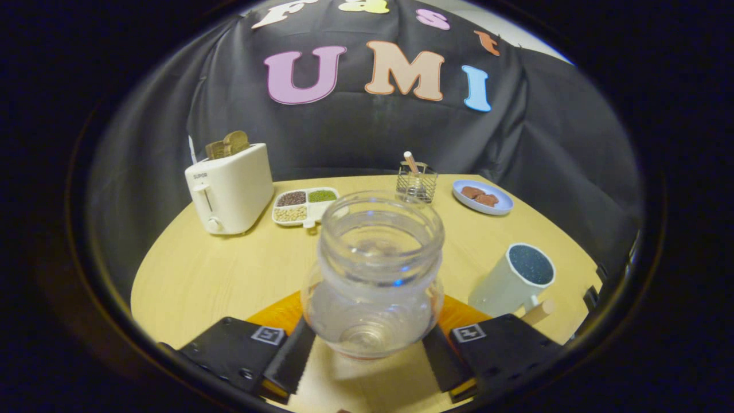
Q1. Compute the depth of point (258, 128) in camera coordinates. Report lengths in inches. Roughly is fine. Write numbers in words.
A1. twenty inches

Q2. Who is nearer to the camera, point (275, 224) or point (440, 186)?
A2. point (275, 224)

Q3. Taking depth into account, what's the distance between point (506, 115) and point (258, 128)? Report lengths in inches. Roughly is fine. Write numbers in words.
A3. forty-six inches

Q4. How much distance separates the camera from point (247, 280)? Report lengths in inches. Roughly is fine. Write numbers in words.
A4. eight inches

